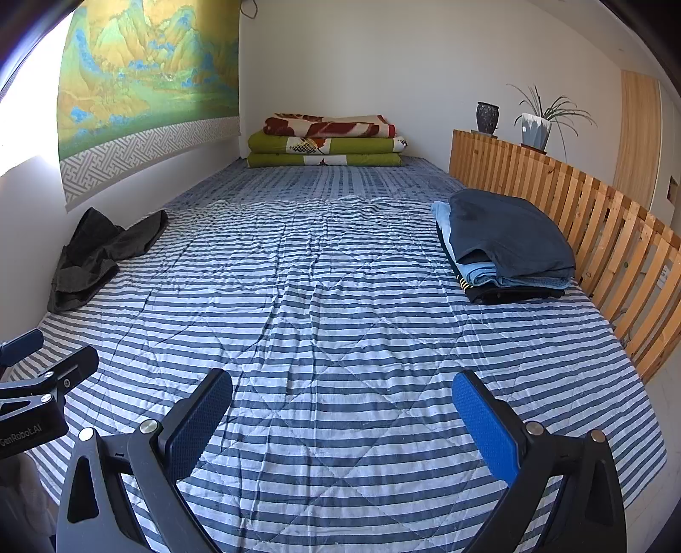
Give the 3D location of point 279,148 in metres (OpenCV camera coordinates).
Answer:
(-0.368, -0.866, 1.349)

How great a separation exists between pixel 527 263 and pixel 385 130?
128.3 cm

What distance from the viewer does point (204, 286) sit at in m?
0.48

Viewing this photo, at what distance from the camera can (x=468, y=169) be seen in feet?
3.81

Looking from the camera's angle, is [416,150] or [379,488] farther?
[416,150]

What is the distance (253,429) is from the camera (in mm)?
270

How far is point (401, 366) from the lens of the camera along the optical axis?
34.4cm

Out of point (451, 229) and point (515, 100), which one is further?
point (515, 100)

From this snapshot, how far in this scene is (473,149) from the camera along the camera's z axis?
1.07 meters

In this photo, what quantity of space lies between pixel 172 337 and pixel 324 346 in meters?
0.26

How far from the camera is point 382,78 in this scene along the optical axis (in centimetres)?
139.0

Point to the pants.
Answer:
[98,255]

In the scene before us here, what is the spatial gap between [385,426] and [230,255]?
1.633 feet

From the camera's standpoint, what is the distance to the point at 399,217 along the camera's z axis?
0.74 metres

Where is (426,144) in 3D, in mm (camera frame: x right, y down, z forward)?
(634, -1135, 1678)

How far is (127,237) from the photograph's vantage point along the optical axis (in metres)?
0.64

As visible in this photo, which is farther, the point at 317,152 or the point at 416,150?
the point at 416,150

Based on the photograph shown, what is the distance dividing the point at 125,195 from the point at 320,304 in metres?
0.94
